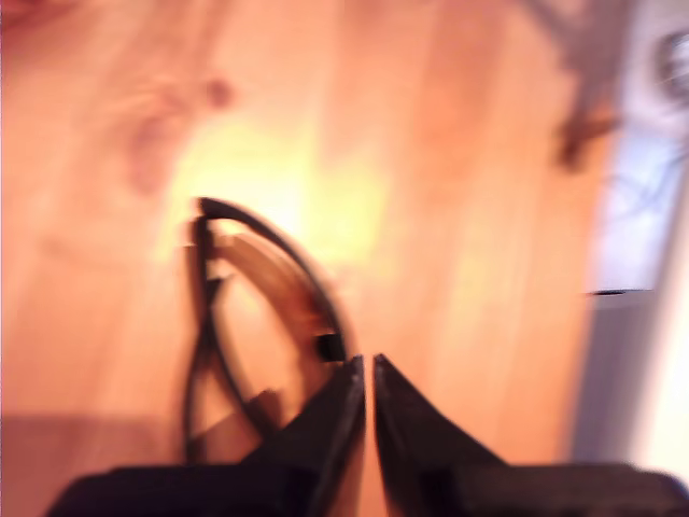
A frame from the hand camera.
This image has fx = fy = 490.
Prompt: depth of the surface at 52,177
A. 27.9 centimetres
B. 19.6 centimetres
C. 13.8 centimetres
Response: B

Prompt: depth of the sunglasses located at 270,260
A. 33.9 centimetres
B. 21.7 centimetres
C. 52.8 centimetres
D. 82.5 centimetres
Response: B

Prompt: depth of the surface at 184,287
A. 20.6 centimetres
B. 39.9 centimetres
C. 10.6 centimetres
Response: A

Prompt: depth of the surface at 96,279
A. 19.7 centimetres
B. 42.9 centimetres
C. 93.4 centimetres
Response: A

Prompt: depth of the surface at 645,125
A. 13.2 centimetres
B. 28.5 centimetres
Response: B

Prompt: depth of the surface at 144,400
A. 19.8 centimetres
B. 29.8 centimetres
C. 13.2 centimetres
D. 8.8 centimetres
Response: A

